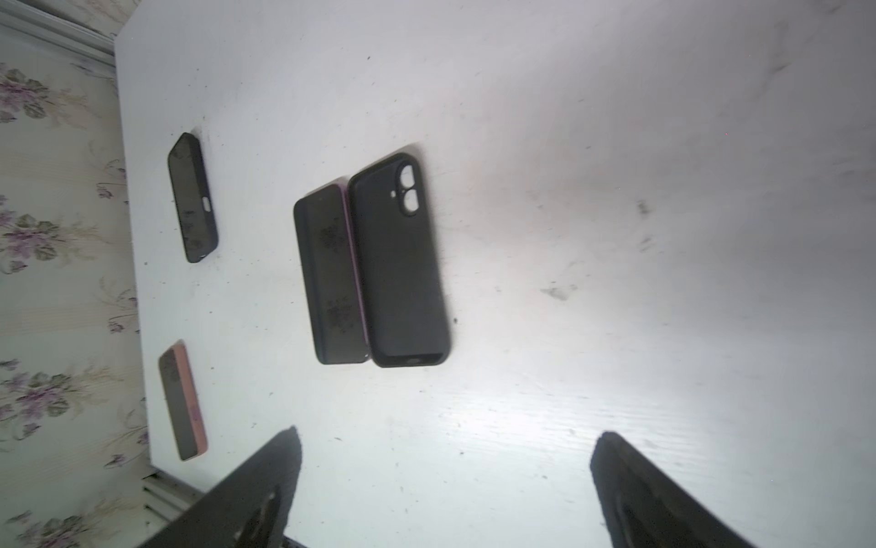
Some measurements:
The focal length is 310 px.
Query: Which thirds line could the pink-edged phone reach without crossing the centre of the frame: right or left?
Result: Left.
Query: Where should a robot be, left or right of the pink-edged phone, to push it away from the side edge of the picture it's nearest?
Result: Left.
